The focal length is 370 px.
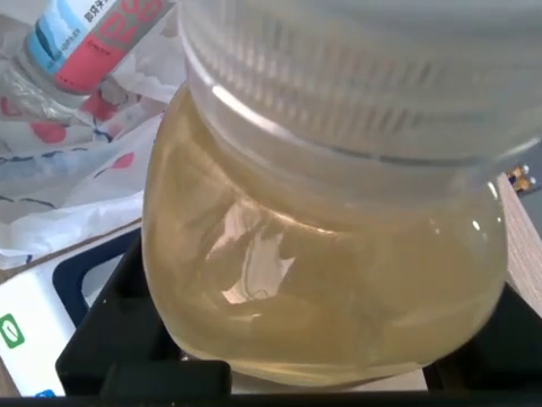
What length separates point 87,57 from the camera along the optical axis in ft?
0.80

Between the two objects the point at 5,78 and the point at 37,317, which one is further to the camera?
the point at 5,78

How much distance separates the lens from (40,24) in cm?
24.4

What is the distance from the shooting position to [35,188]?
25.2 cm

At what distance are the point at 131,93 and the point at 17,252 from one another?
0.21 metres

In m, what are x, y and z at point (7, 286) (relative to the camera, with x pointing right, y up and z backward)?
(-0.154, -0.049, -0.207)

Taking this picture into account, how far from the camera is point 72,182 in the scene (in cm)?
26.0

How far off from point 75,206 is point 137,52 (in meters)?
0.18

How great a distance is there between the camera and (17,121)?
0.29m

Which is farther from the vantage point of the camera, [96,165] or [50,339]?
[96,165]

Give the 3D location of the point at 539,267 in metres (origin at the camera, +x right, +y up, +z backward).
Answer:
(0.182, -0.043, -0.257)

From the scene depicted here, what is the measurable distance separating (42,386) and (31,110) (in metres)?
0.21

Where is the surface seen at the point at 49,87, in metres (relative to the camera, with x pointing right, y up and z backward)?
(-0.173, 0.090, -0.277)

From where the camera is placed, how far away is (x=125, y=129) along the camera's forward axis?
1.124 feet

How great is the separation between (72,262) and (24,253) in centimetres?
3.3

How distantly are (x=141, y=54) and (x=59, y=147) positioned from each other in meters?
0.11

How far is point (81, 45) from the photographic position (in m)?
0.24

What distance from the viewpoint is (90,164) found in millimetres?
280

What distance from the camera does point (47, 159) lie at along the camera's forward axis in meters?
0.28

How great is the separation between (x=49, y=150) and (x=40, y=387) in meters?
0.17

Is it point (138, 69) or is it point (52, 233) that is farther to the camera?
point (138, 69)
